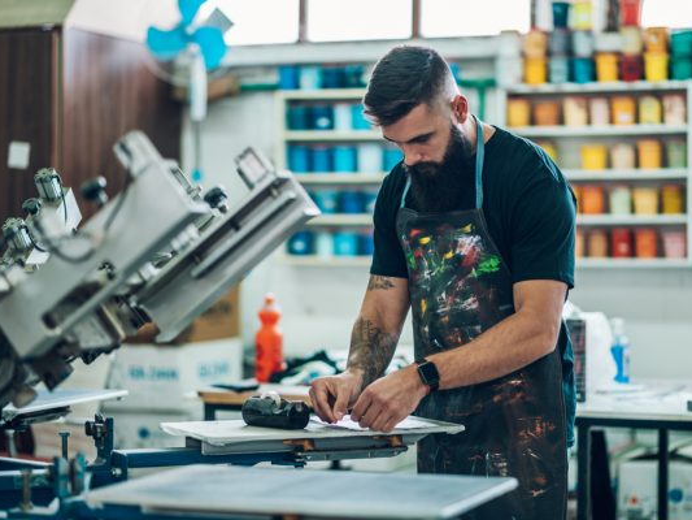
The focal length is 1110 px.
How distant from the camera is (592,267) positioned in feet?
17.9

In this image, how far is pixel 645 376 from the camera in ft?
17.6

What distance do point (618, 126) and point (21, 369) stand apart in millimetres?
3968

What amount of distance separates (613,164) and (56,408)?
132 inches

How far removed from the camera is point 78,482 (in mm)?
1706

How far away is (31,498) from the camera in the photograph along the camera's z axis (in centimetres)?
187

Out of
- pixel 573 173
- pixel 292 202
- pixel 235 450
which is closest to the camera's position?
pixel 292 202

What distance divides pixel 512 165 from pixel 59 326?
1070 mm

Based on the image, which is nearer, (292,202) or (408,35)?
(292,202)

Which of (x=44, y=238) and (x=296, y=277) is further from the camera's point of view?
(x=296, y=277)

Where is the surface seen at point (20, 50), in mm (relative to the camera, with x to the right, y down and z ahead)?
(-1532, -986, 5244)

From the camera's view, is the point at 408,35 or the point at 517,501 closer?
the point at 517,501

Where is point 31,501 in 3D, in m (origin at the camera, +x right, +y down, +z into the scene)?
(-0.52, 0.40, 1.86)

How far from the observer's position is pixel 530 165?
7.45ft

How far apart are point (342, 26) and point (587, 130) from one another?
1.52 meters

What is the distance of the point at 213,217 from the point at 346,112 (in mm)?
3536

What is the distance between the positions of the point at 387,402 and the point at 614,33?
12.2 ft

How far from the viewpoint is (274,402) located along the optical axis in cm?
215

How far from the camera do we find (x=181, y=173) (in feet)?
6.47

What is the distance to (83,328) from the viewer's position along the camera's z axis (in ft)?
5.36

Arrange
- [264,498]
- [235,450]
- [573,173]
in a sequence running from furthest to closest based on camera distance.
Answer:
[573,173] > [235,450] > [264,498]

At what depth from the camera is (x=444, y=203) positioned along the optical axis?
2.37 m

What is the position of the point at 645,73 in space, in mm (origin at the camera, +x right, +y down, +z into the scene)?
(1394, -866, 5146)
